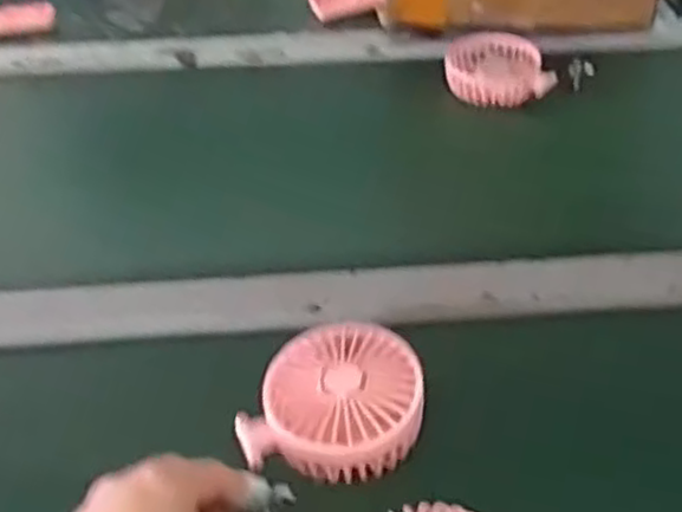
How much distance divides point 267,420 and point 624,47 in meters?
0.570

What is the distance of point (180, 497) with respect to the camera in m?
0.403

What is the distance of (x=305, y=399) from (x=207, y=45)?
514 mm

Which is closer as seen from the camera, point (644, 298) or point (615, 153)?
point (644, 298)

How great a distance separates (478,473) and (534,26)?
0.495m

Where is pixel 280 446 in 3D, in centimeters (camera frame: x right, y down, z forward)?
(-3.2, 10.3, 47.2)

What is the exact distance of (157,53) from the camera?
2.892 feet

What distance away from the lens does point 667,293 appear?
55.3cm

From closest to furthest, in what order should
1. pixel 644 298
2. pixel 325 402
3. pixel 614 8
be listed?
pixel 325 402
pixel 644 298
pixel 614 8

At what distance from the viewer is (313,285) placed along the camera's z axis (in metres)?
0.593

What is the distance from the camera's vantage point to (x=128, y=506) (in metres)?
0.388

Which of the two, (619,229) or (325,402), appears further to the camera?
(619,229)

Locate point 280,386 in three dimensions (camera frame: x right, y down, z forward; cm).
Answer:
(-3.3, 7.3, 48.8)

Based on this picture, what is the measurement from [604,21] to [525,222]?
22.0 centimetres

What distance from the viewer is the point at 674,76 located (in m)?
0.820

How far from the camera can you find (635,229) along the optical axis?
0.843 metres

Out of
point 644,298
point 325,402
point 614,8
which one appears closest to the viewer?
point 325,402

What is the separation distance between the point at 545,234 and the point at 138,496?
0.598m

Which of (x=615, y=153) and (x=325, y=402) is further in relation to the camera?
(x=615, y=153)

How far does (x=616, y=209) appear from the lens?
0.852 m

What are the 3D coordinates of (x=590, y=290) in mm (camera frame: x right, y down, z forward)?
(169, 23, 570)

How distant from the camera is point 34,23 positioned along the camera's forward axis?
3.155 ft

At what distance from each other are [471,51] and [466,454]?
0.420m
